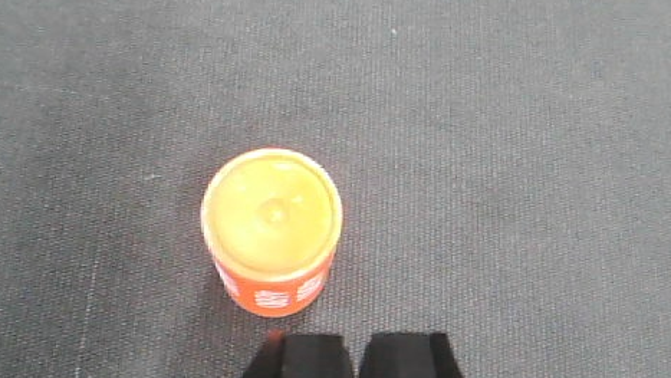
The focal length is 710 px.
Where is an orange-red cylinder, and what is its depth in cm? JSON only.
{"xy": [272, 230], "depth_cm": 22.8}
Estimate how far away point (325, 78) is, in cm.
32.9
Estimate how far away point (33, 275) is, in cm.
29.4
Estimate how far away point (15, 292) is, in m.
0.291
